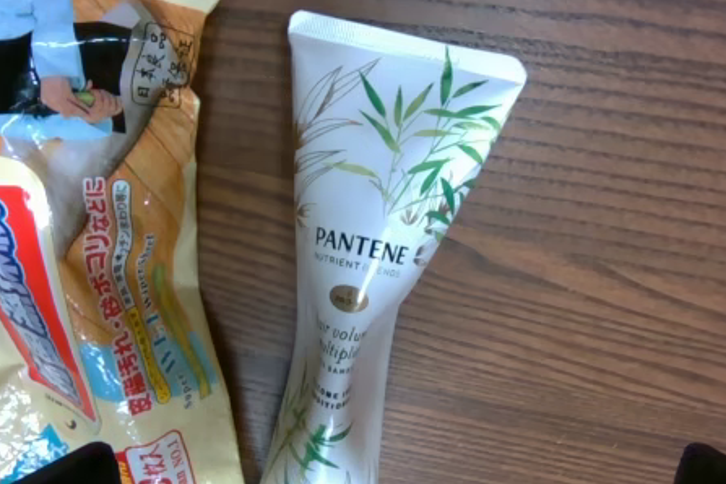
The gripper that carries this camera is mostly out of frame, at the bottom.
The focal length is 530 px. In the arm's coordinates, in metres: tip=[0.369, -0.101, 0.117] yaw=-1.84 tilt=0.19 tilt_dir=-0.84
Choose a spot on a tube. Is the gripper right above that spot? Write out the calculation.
Tube: pixel (405, 98)
Where the gripper would land: (359, 327)
Error right in the image ≈ 0.015 m
Error up in the image ≈ 0.069 m
Image right, in the arm's axes = (cos(yaw), sin(yaw)) = (cos(-1.84), sin(-1.84)) = (-0.266, -0.964)
Image up, in the arm's axes = (-sin(yaw), cos(yaw)) = (0.964, -0.266)
Move = error right × image right + error up × image up = 0.015 × (-0.266, -0.964) + 0.069 × (0.964, -0.266) = (0.063, -0.033) m
New position = tip + move = (0.369, -0.101) + (0.063, -0.033) = (0.432, -0.134) m
Length of the move = √(0.063² + (-0.033)²) = 0.071 m
Lined up (within 0.02 m)? 0.071 ≥ 0.02, so no
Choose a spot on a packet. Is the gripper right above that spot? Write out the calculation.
Packet: pixel (33, 104)
Where the gripper would land: (359, 327)
Error right in the image ≈ -0.086 m
Error up in the image ≈ 0.065 m
Image right, in the arm's axes = (cos(yaw), sin(yaw)) = (cos(-1.84), sin(-1.84)) = (-0.266, -0.964)
Image up, in the arm's axes = (-sin(yaw), cos(yaw)) = (0.964, -0.266)
Move = error right × image right + error up × image up = -0.086 × (-0.266, -0.964) + 0.065 × (0.964, -0.266) = (0.086, 0.066) m
New position = tip + move = (0.369, -0.101) + (0.086, 0.066) = (0.455, -0.035) m
Length of the move = √(0.086² + 0.066²) = 0.108 m
Lined up (within 0.02 m)? 0.108 ≥ 0.02, so no
